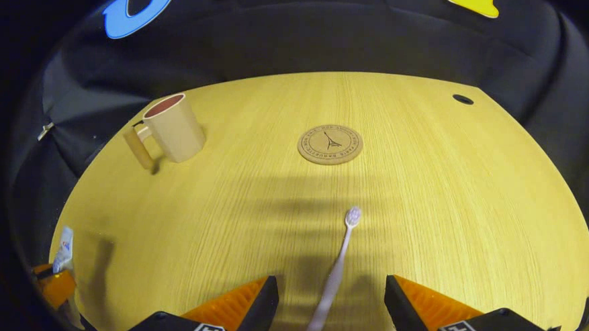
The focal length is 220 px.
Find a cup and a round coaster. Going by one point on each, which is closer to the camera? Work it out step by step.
Cup: pixel (170, 123), depth ≈ 24.1 cm
Round coaster: pixel (331, 142), depth ≈ 31.6 cm
Depths: 24.1 < 31.6
Answer: cup
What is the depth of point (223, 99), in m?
0.451
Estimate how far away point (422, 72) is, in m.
0.475
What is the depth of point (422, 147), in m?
0.305
